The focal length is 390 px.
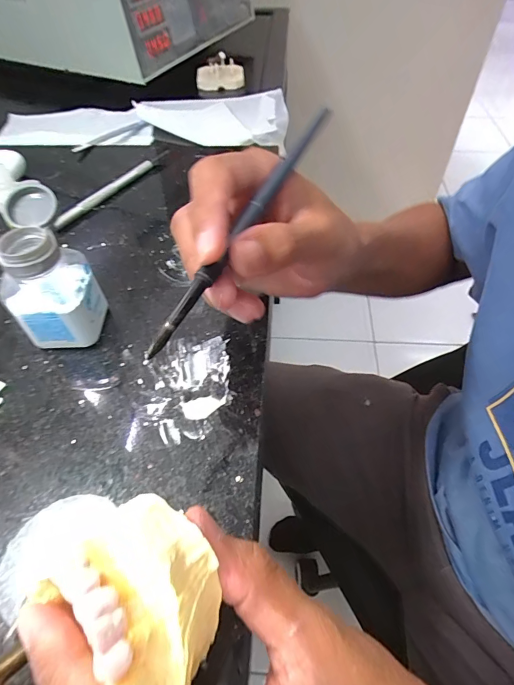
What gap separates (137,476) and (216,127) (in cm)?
47.2

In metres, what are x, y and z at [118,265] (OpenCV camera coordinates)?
(-0.105, -0.058, 0.294)

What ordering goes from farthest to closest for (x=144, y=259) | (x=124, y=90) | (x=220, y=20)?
(x=220, y=20)
(x=124, y=90)
(x=144, y=259)

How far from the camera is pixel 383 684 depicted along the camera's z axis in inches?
4.60

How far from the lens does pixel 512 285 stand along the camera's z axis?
27.5 centimetres

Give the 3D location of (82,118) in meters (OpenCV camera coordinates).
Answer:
(-0.232, -0.298, 0.518)

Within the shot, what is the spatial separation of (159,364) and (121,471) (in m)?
0.066

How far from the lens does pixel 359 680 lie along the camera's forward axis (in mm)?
115

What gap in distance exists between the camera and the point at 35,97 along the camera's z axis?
0.646m

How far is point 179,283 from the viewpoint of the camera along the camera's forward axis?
280 millimetres

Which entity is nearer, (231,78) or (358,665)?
(358,665)

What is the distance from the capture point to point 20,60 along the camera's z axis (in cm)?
55.9

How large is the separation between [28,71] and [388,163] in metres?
0.843

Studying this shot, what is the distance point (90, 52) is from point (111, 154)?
28.2 centimetres

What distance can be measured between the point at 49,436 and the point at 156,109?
0.455 metres

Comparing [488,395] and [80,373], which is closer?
[80,373]

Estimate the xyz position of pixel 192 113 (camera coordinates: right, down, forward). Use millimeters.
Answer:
(-84, -296, 503)

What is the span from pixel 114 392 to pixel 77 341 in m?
0.043

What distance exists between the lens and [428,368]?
2.137 ft

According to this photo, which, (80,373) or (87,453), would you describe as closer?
(87,453)

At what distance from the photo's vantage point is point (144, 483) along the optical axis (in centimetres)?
19.5

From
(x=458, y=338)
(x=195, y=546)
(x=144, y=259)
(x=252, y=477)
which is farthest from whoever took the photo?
(x=458, y=338)

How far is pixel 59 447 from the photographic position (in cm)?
20.6
